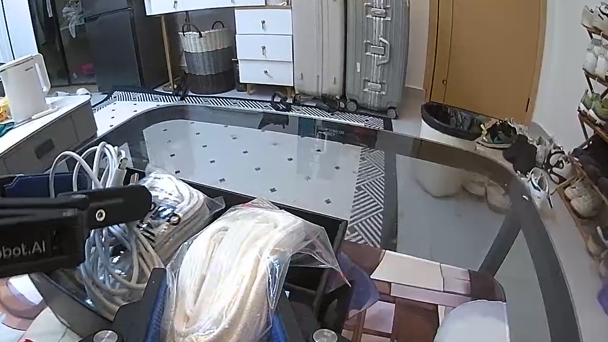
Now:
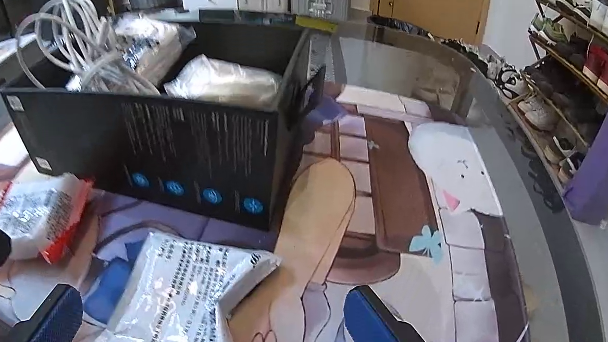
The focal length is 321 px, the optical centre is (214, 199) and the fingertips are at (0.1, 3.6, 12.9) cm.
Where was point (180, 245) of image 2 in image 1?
out of view
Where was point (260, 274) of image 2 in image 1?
out of view
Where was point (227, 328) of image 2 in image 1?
out of view
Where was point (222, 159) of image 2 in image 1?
out of view
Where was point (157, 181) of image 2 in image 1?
out of view
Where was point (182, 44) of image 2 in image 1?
[211, 212]
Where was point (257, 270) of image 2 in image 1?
out of view
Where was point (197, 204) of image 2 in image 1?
out of view
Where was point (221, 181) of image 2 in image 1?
out of view
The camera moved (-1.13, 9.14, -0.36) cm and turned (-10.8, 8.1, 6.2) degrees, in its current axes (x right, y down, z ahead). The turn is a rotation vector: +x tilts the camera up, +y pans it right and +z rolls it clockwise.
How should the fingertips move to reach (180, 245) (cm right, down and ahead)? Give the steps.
In image 1: out of view, so can't triangulate
Estimated depth ≈ 15.6 cm
Right of the camera = (x − centre x) × depth ÷ focal length = (180 − 214) × 15.6 ÷ 321 = -1.7 cm
Down from the camera = (y − centre y) × depth ÷ focal length = (245 − 199) × 15.6 ÷ 321 = 2.2 cm
Offset = (right, down, depth) − fingertips = (-1.7, 2.2, 15.6) − (0.1, 3.6, 12.9) = (-1.8, -1.4, 2.7) cm
Would the fingertips close on that exact spot? no
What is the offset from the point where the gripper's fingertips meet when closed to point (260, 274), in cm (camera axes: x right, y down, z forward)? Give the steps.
In image 1: out of view, so can't triangulate
Estimated depth ≈ 14.1 cm
Right of the camera = (x − centre x) × depth ÷ focal length = (260 − 214) × 14.1 ÷ 321 = 2.0 cm
Down from the camera = (y − centre y) × depth ÷ focal length = (274 − 199) × 14.1 ÷ 321 = 3.3 cm
Offset = (right, down, depth) − fingertips = (2.0, 3.3, 14.1) − (0.1, 3.6, 12.9) = (1.9, -0.3, 1.2) cm
Would the fingertips close on that exact spot? maybe
